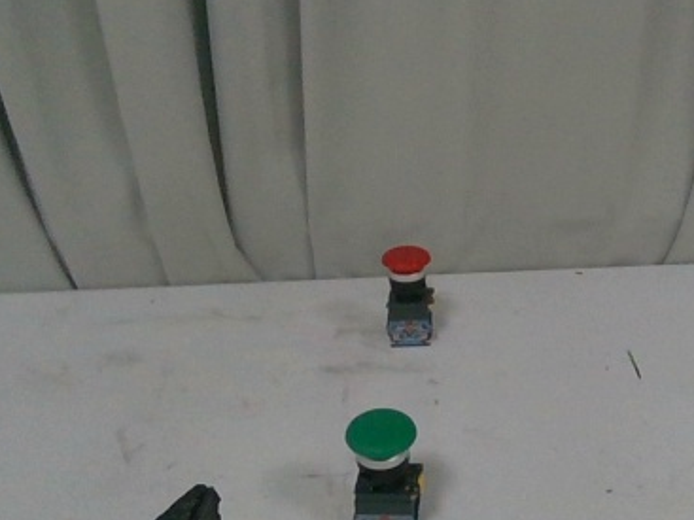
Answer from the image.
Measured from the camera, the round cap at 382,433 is 40 cm away.
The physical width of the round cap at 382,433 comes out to 4 cm.
